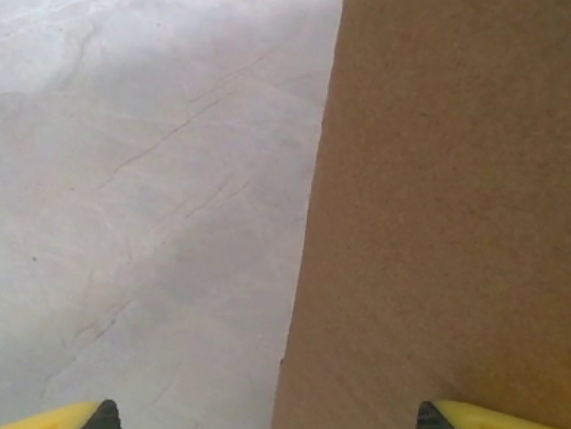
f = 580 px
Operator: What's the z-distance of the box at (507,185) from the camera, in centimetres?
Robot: 7.0 cm.
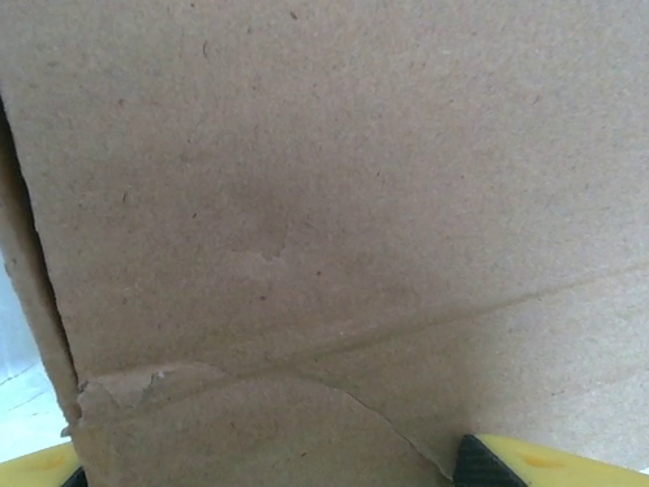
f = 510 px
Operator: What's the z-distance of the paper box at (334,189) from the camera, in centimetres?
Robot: 7.3 cm.
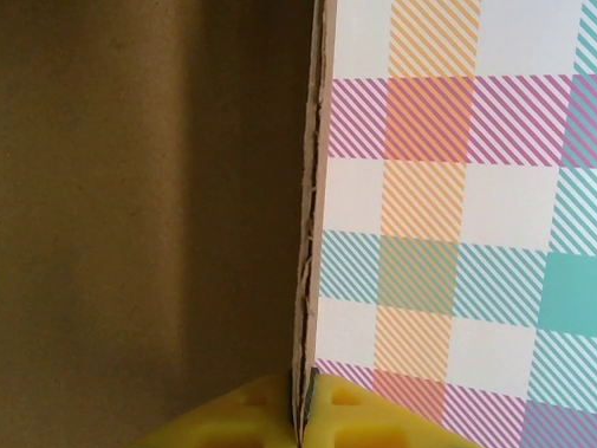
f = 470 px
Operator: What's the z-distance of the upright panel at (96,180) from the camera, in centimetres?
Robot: 11.8 cm.
